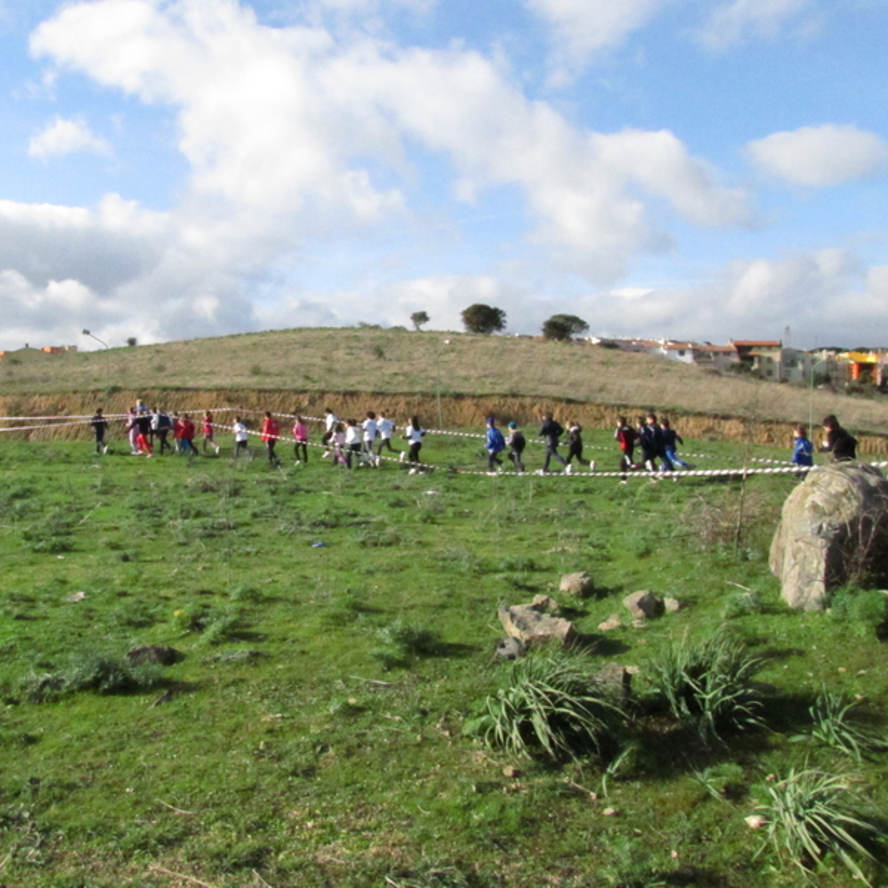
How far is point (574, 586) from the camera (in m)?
9.812
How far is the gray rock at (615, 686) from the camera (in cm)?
671.9
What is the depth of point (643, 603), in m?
8.812
